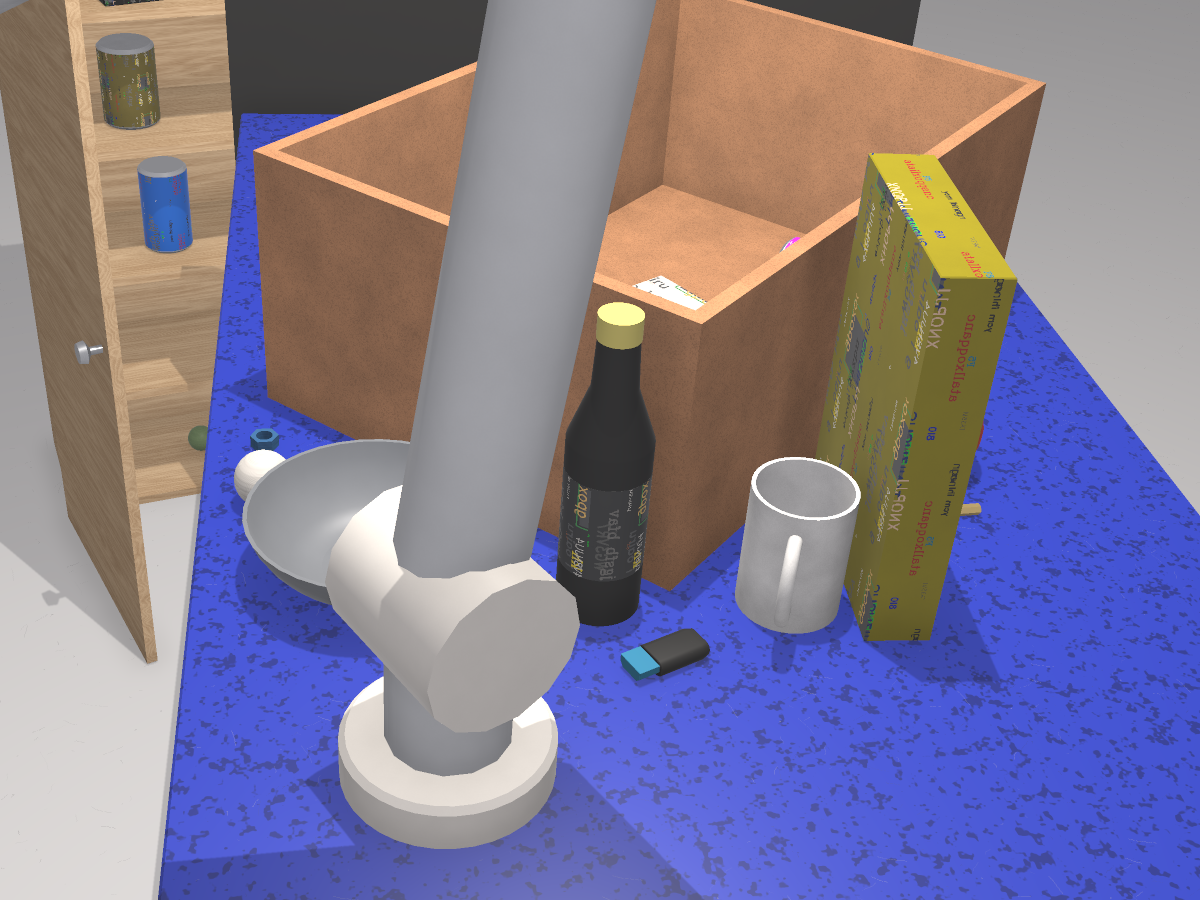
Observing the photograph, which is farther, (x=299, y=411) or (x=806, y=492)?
(x=299, y=411)

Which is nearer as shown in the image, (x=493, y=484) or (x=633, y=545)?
(x=493, y=484)

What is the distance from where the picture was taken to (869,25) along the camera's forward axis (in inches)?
72.75

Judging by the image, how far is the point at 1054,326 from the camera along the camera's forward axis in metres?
2.999

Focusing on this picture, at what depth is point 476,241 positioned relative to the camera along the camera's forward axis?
2.468 feet

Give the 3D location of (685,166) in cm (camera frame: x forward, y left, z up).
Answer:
(167.4, -9.2, 30.5)

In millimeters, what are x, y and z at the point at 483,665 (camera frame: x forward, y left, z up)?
(840, 63, -117)

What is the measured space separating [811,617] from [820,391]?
217mm

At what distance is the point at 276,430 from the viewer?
1256 millimetres

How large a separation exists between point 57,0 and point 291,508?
0.744m

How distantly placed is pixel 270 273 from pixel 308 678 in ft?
1.187

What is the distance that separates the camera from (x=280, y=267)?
3.984ft

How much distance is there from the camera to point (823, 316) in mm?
1170

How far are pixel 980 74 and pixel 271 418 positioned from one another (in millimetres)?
719

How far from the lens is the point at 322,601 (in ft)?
3.426

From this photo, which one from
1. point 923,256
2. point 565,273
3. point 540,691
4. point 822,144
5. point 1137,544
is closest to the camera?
point 565,273

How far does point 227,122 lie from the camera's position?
83.74 inches

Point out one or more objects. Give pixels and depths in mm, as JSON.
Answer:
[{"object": "box", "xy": [911, 385], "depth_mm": 983}, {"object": "bottle", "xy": [608, 477], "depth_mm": 1011}]
